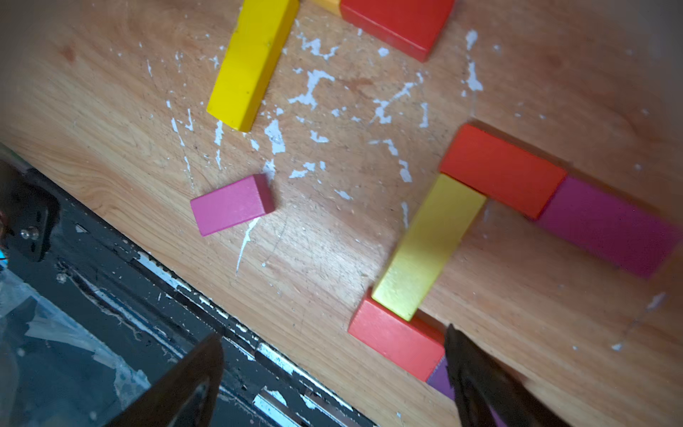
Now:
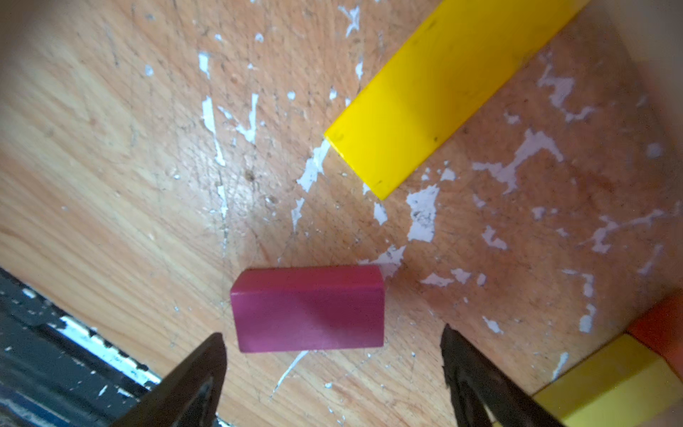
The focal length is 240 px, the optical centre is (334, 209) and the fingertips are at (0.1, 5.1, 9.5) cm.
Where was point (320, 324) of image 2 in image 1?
[230, 207]
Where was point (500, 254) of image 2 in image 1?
[325, 145]
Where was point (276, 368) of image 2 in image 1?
[233, 258]
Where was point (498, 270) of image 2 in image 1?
[329, 156]
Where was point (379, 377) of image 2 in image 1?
[290, 251]
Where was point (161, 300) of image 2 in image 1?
[173, 227]
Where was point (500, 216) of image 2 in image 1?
[315, 123]
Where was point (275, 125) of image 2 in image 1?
[199, 118]
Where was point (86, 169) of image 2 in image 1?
[137, 167]
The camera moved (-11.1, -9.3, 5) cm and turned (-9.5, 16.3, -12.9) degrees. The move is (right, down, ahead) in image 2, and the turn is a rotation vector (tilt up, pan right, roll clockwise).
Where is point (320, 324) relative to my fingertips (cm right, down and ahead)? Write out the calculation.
In image 1: (230, 207)
Lens distortion: small
Corrected for the turn = (230, 207) rotated by (9.5, -16.3, 12.9) degrees = (140, 125)
Disparity in y = 125 − 324 = -199 px
Pixels from centre = 125 − 209 = -84 px
Depth = (focal length × move down − pixels from centre × move ahead) ÷ disparity = (240 × (-9.3) − (-84) × 5) ÷ (-199) = (-2232 − (-420)) ÷ (-199) = -1812 ÷ (-199) = 9.1 cm
Right of the camera ≈ -0.5 cm
Down from the camera ≈ 4.1 cm
Offset = (right, down, depth) − fingertips = (-0.5, 4.1, 9.1) − (0.1, 5.1, 9.5) = (-0.6, -1.0, -0.4) cm
Between the fingers? maybe
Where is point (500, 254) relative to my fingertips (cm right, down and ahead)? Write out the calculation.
In image 1: (325, 145)
Lens distortion: small
Corrected for the turn = (325, 145) rotated by (9.5, -16.3, 12.9) degrees = (273, 87)
Disparity in x = 273 − 500 = -227 px
Pixels from centre = 273 − 334 = -61 px
Depth = (focal length × move right − pixels from centre × move ahead) ÷ disparity = (240 × (-11.1) − (-61) × 5) ÷ (-227) = (-2664 − (-305)) ÷ (-227) = -2359 ÷ (-227) = 10.4 cm
Right of the camera ≈ 7.2 cm
Down from the camera ≈ 1.8 cm
Offset = (right, down, depth) − fingertips = (7.2, 1.8, 10.4) − (0.1, 5.1, 9.5) = (7.1, -3.3, 0.9) cm
Between the fingers? no
